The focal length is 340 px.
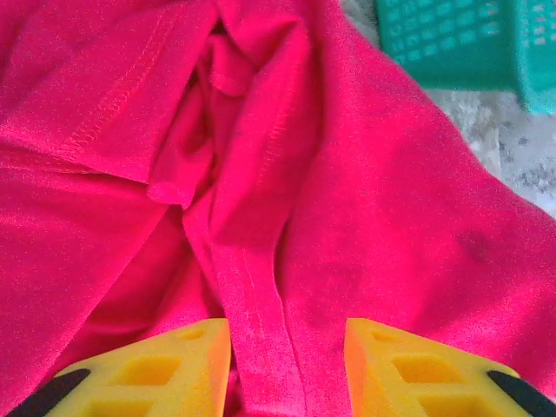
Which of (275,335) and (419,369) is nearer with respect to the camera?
(419,369)

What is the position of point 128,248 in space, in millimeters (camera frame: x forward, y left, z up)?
(145, 66, -17)

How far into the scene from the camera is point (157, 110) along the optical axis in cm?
13.8

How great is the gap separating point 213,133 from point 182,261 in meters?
0.064

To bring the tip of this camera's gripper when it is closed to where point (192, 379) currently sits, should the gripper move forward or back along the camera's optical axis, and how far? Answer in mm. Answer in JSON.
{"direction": "back", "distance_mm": 31}

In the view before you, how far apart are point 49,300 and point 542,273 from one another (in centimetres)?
18.9

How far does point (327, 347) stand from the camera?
141 mm

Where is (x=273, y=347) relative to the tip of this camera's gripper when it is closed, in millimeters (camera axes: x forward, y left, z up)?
(57, 5, -26)

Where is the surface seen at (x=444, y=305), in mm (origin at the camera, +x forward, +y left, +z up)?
(132, -63, -38)

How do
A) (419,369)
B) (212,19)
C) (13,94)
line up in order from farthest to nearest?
(212,19)
(13,94)
(419,369)

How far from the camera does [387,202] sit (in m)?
0.143

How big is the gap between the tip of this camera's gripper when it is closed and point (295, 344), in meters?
0.058

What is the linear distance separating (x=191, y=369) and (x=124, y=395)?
0.012 metres

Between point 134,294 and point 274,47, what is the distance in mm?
127

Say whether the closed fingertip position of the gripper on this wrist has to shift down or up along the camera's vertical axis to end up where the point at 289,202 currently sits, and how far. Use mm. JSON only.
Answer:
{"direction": "up", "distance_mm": 38}

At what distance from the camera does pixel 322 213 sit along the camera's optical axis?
137mm

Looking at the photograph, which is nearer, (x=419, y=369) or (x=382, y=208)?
(x=419, y=369)

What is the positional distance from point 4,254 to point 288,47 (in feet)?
0.451

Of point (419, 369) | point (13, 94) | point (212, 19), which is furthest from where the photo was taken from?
point (212, 19)

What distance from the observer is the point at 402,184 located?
14.6 cm

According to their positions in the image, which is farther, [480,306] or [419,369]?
[480,306]

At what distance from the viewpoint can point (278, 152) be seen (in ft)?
0.484

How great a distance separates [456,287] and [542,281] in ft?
0.097

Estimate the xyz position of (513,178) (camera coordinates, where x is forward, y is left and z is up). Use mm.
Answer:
(515, -353, 47)

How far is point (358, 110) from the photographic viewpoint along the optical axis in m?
0.140

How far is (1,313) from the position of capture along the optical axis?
0.127 meters

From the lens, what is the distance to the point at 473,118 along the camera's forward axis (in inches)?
15.67
